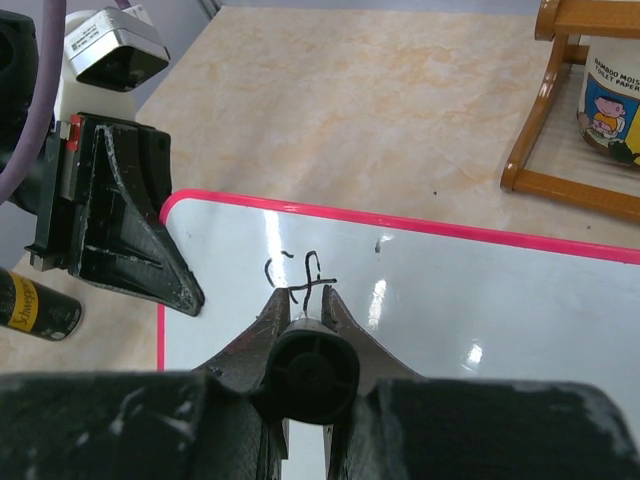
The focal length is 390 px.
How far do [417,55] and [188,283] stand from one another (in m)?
0.441

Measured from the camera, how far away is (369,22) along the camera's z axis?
1.903 feet

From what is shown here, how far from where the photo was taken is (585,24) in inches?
9.92

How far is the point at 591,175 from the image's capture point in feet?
1.194

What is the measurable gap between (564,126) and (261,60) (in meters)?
0.448

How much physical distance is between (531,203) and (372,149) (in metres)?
0.185

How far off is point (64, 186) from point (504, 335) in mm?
251

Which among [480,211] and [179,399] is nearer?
[179,399]

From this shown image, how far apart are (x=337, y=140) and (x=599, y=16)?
29.0cm

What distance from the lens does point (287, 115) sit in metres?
0.545

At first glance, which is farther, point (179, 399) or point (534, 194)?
point (534, 194)

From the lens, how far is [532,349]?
178 millimetres

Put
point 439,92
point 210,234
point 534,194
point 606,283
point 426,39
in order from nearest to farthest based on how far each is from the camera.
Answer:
point 606,283 < point 210,234 < point 534,194 < point 439,92 < point 426,39

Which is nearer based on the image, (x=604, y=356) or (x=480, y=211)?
(x=604, y=356)

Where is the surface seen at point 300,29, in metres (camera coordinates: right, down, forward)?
(-0.031, -0.346, 0.629)

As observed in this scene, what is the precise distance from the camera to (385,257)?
0.644ft

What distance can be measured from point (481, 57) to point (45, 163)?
476 mm

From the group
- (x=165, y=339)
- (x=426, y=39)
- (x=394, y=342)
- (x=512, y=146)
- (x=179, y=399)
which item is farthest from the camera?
(x=426, y=39)

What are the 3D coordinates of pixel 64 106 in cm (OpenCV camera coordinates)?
(-14.6, -7.8, 22.1)

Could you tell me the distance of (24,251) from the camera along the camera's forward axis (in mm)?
612

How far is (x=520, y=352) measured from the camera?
0.592 feet

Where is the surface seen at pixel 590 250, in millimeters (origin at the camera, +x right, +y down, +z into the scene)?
(112, 3, 161)

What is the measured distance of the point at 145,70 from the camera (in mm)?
240
